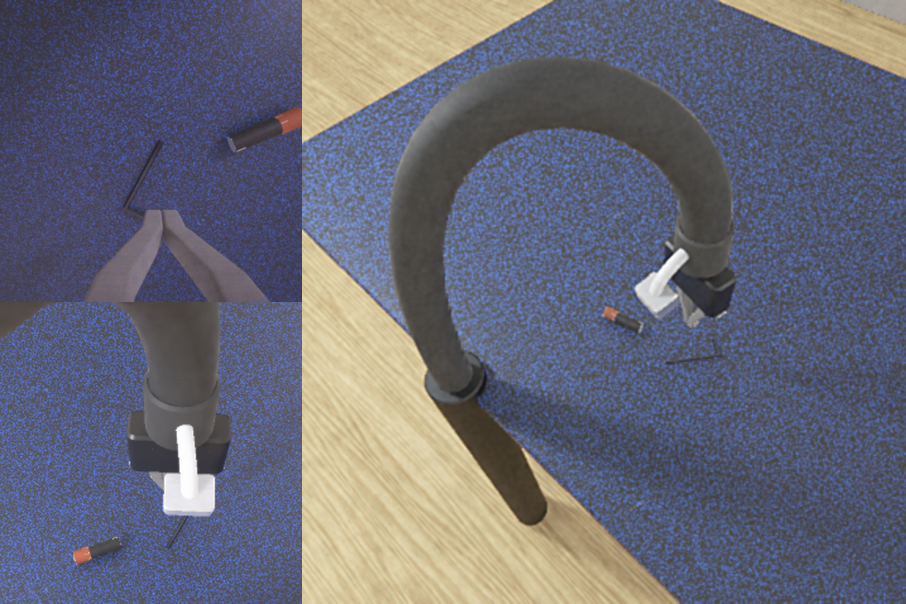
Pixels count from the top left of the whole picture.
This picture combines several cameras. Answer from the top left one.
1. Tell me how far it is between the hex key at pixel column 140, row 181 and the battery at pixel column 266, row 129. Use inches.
5.0 inches
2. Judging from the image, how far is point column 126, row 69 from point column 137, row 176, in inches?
4.1 inches
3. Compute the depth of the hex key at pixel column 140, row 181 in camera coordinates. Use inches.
8.7 inches
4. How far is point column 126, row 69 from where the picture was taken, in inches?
8.1 inches
